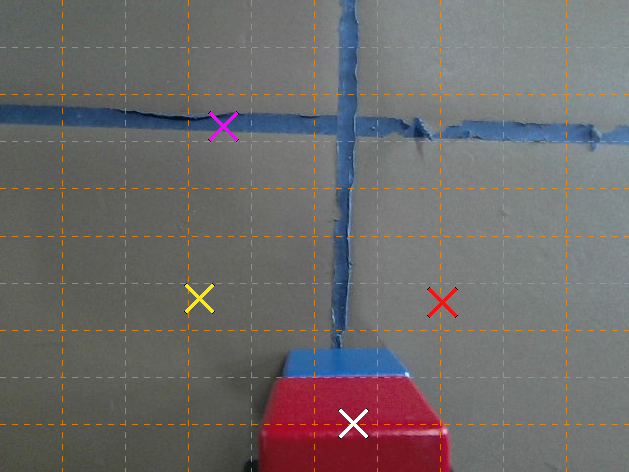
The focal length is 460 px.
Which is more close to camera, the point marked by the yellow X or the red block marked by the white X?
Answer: Should be the red block marked by the white X.
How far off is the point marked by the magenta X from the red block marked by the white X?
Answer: Around 155 millimetres, point to point.
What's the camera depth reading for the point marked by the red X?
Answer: It's 227 millimetres away.
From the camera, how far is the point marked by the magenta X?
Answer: Looks like 230 millimetres.
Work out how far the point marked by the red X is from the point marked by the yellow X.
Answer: About 120 millimetres apart.
